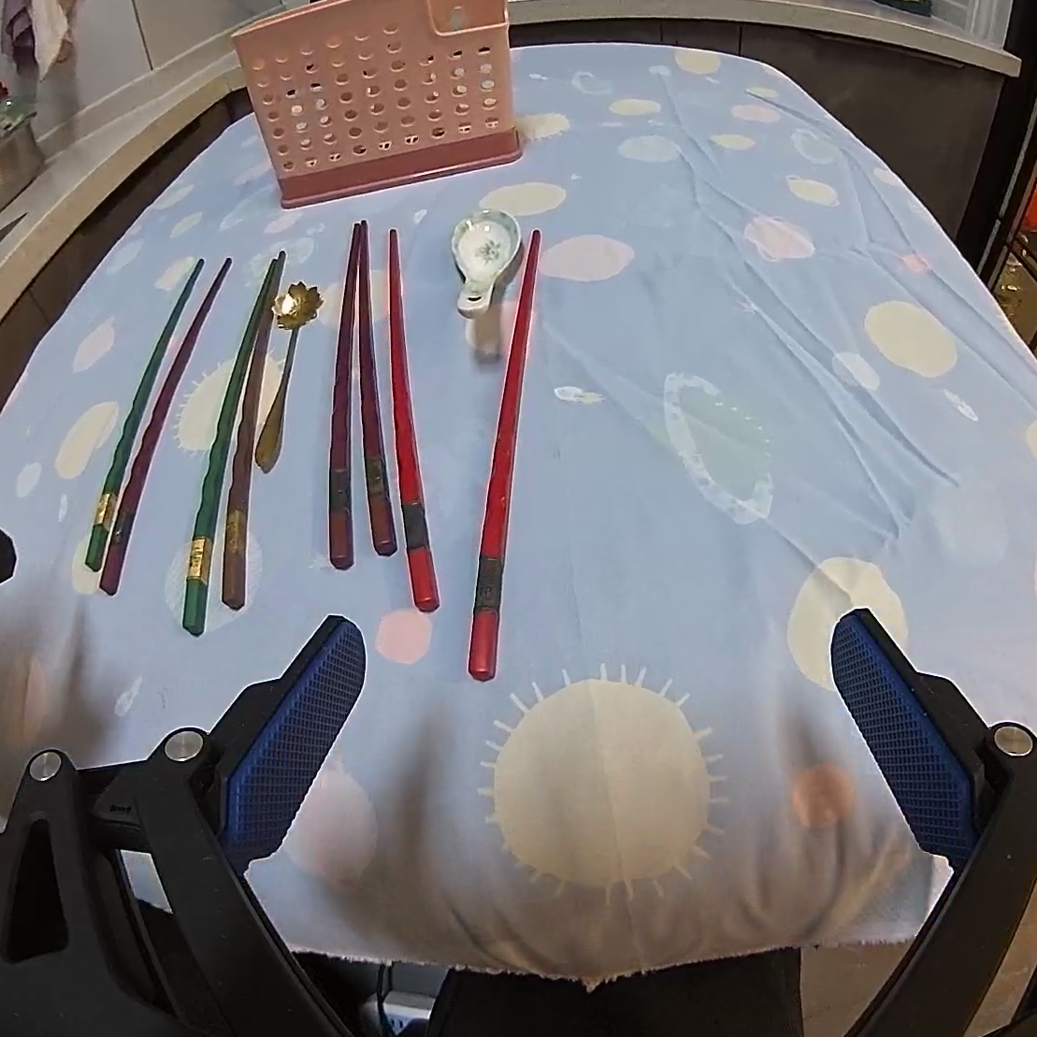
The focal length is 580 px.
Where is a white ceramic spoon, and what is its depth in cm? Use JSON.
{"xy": [484, 252], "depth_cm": 28.9}
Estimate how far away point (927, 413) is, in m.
0.223
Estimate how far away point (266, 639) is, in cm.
16.9
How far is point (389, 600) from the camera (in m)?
0.179
